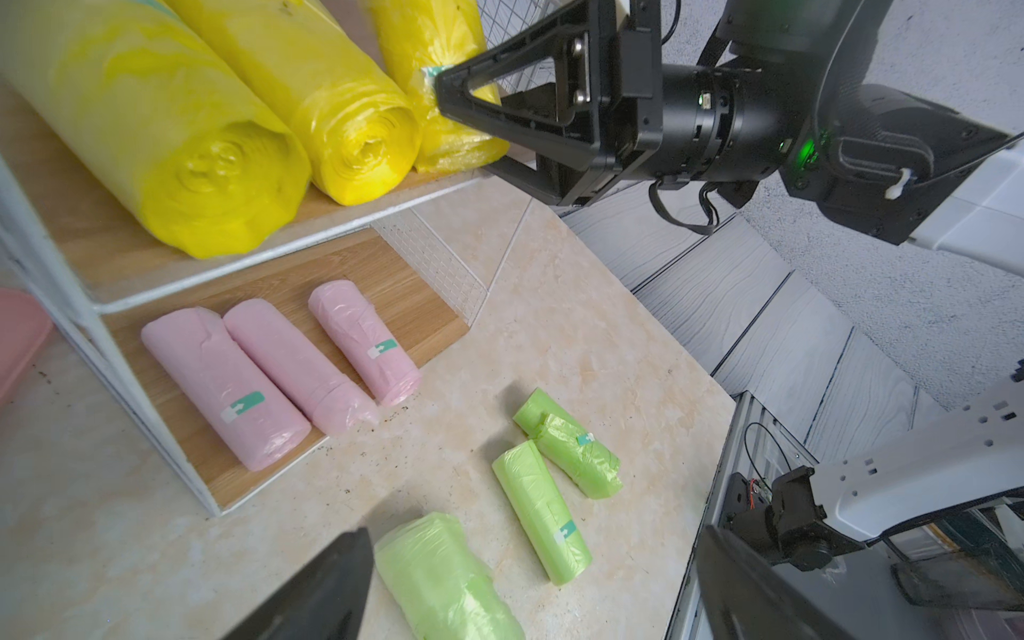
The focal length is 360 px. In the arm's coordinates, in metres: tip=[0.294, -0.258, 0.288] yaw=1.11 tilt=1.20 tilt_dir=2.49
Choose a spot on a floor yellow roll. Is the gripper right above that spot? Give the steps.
Floor yellow roll: at (428, 32)
Going straight down, the gripper lands at: (374, 616)
Offset right in the image: about -0.067 m (measured parallel to the ground, though from here the point appears right of the landing spot)
Offset up in the image: about 0.179 m
Image right, in the arm's axes = (cos(yaw), sin(yaw)) = (cos(1.11), sin(1.11)) = (0.445, 0.896)
Image up, in the arm's axes = (-sin(yaw), cos(yaw)) = (-0.896, 0.445)
Move = offset right * image right + offset up * image up = -0.067 * (0.445, 0.896) + 0.179 * (-0.896, 0.445) = (-0.190, 0.020) m
Target = tip + move = (0.294, -0.258) + (-0.190, 0.020) = (0.104, -0.238) m
Length of the move = sqrt((-0.190)^2 + 0.020^2) = 0.191 m
Lined up (within 0.02 m)? 0.191 >= 0.02, so no
